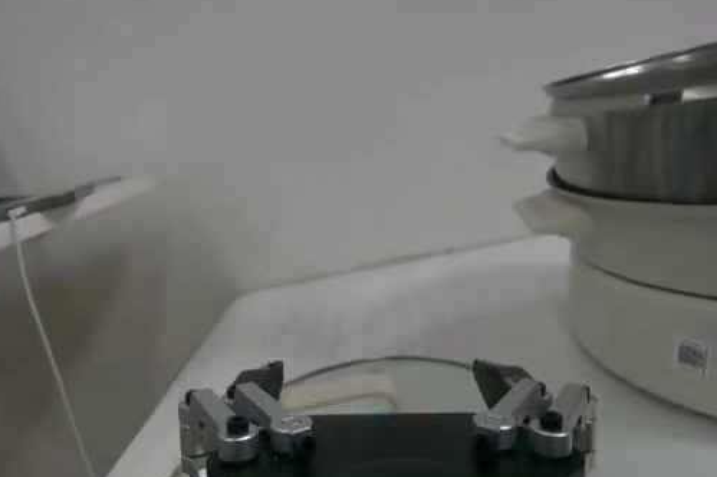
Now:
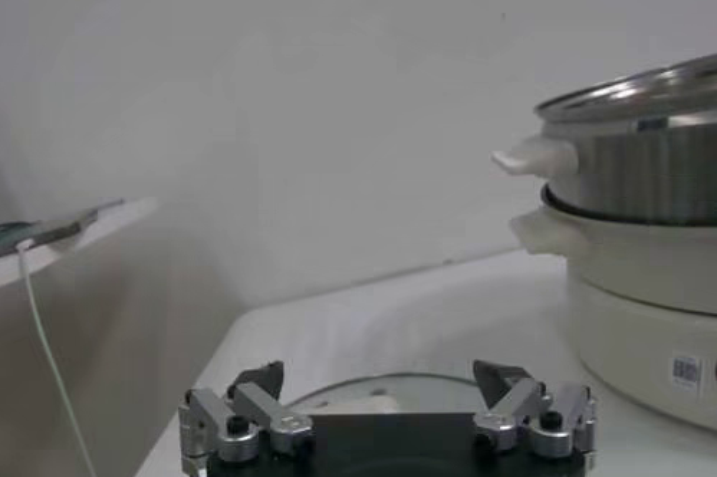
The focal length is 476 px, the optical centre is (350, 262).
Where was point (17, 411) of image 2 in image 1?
[11, 389]
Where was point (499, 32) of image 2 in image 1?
[508, 15]
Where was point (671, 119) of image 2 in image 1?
[686, 92]
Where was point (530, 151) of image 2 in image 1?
[538, 129]
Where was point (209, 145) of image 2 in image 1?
[209, 124]
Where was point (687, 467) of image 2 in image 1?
[688, 454]
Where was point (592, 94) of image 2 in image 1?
[605, 76]
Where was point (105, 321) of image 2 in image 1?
[101, 300]
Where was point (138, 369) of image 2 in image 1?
[133, 350]
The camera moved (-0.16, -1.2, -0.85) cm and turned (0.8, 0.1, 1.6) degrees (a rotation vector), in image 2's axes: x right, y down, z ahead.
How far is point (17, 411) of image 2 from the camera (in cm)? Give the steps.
In image 1: (11, 389)
Lens distortion: small
Corrected for the turn = (11, 389) rotated by (-0.8, -0.1, -1.6) degrees = (12, 406)
Parallax in x = 12 - 17 = -5 px, too small to triangulate
Depth by eye ≈ 84.6 cm
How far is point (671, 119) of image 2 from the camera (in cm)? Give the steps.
In image 1: (686, 92)
Lens distortion: small
Corrected for the turn = (686, 92) rotated by (-0.8, -0.1, -1.6) degrees = (678, 90)
Parallax in y = 90 - 119 = -29 px
Pixels from centre = 90 - 262 = -172 px
Depth = (focal length · move down - pixels from centre · move ahead) / parallax = (476 · (-1.2) - (-172) · (-0.85)) / (-29) = (-571.2 - 146.2) / (-29) = -717.4 / (-29) = 24.7 cm
